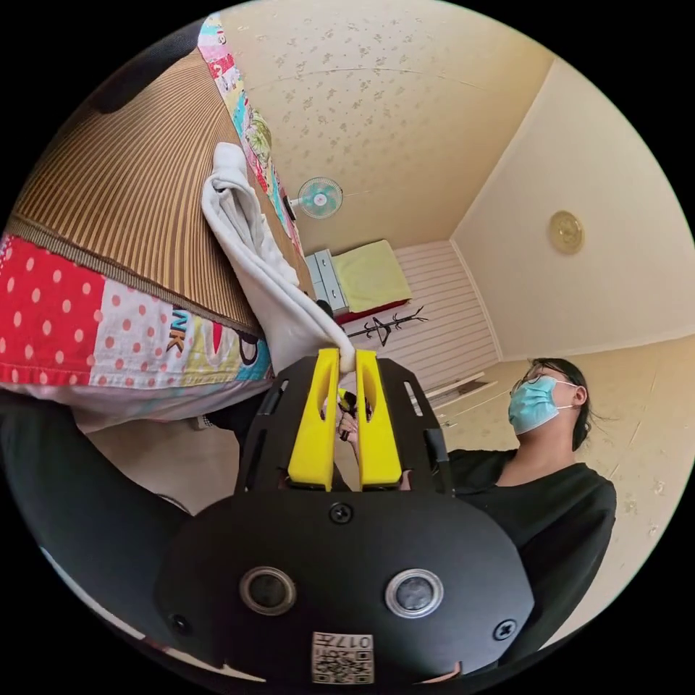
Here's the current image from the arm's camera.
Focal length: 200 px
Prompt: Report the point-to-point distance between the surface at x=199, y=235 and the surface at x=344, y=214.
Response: 2.52m

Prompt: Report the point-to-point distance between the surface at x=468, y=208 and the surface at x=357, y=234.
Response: 1.89m

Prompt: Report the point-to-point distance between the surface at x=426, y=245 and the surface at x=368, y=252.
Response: 1.27m

